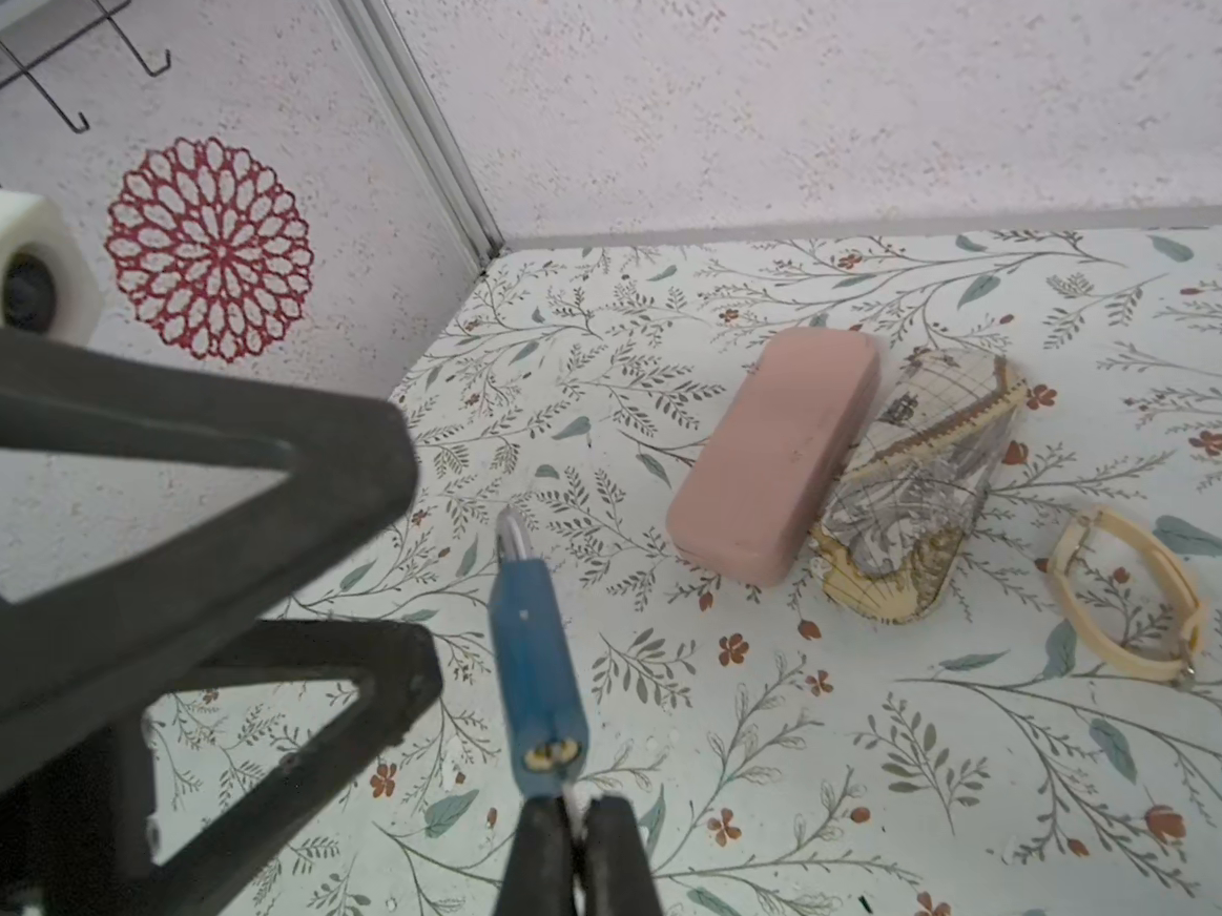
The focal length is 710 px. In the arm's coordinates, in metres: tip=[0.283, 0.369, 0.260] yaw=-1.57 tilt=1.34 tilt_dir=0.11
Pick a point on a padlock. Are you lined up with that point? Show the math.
Padlock: pixel (537, 686)
Where the gripper would land, going straight down: below the picture
Offset right in the picture ≈ 0.001 m
Offset up in the picture ≈ 0.014 m
Picture right, in the arm's axes = (cos(yaw), sin(yaw)) = (cos(-1.57), sin(-1.57)) = (0.001, -1.000)
Picture up, in the arm's axes = (-sin(yaw), cos(yaw)) = (1.000, 0.001)
Move = offset right × picture right + offset up × picture up = 0.001 × (0.001, -1.000) + 0.014 × (1.000, 0.001) = (0.014, -0.001) m
New position = tip + move = (0.283, 0.369) + (0.014, -0.001) = (0.297, 0.368) m
Distance to move = √(0.014² + (-0.001)²) = 0.014 m
Lined up (within 0.02 m)? 0.014 < 0.02, so yes
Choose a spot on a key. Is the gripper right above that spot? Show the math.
Key: pixel (581, 858)
Where the gripper would land, going straight down: below the picture
Offset right in the picture ≈ 0.004 m
Offset up in the picture ≈ -0.005 m (as if seen from straight overhead; perspective puts the point's pixel above the landing spot)
Picture right, in the arm's axes = (cos(yaw), sin(yaw)) = (cos(-1.57), sin(-1.57)) = (0.001, -1.000)
Picture up, in the arm's axes = (-sin(yaw), cos(yaw)) = (1.000, 0.001)
Move = offset right × picture right + offset up × picture up = 0.004 × (0.001, -1.000) + (-0.005) × (1.000, 0.001) = (-0.005, -0.004) m
New position = tip + move = (0.283, 0.369) + (-0.005, -0.004) = (0.278, 0.365) m
Distance to move = √((-0.005)² + (-0.004)²) = 0.006 m
Lined up (within 0.02 m)? 0.006 < 0.02, so yes
